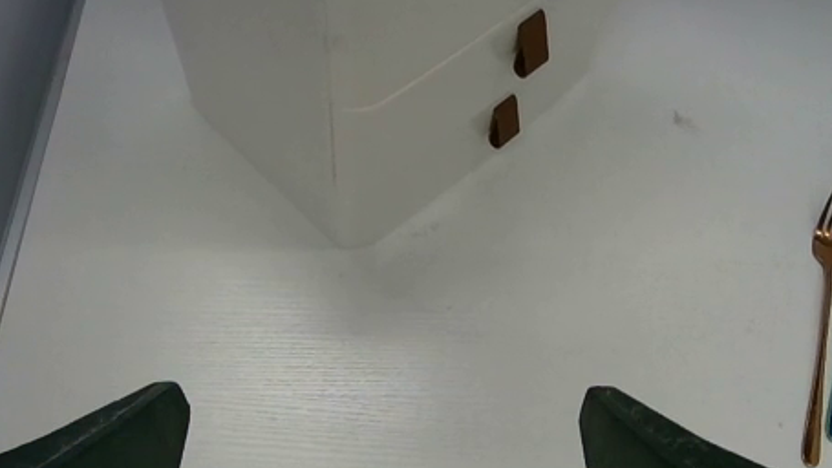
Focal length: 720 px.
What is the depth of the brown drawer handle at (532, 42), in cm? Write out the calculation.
Physical size: about 3.4 cm
Edge pixels: (532, 17), (532, 74)
Size in the image = 74 - 17 = 57 px
Distance from the camera = focal length * physical size / size in the image = 720 * 3.4 / 57 = 42.9 cm
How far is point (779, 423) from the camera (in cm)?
46.5
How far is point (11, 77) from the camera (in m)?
0.52
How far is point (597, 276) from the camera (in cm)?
49.9
